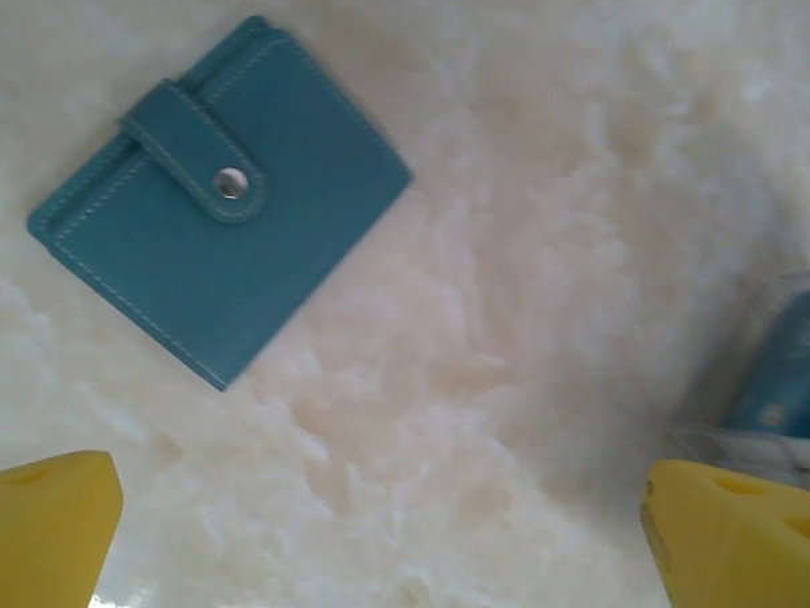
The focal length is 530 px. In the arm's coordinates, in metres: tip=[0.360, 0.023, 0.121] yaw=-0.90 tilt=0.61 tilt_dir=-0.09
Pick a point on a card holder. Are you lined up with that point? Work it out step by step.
Card holder: at (244, 176)
Spot straight below the gripper: (250, 375)
Gap right in the picture ≈ -0.006 m
Gap up in the picture ≈ 0.068 m
Picture right, in the arm's axes = (cos(yaw), sin(yaw)) = (cos(-0.90), sin(-0.90)) = (0.622, -0.783)
Picture up, in the arm's axes = (-sin(yaw), cos(yaw)) = (0.783, 0.622)
Move = gap right · picture right + gap up · picture up = -0.006 · (0.622, -0.783) + 0.068 · (0.783, 0.622) = (0.050, 0.047) m
Goal = tip + move = (0.360, 0.023) + (0.050, 0.047) = (0.410, 0.070) m
Distance to move = √(0.050² + 0.047²) = 0.069 m
Lined up (within 0.02 m)? 0.069 ≥ 0.02, so no
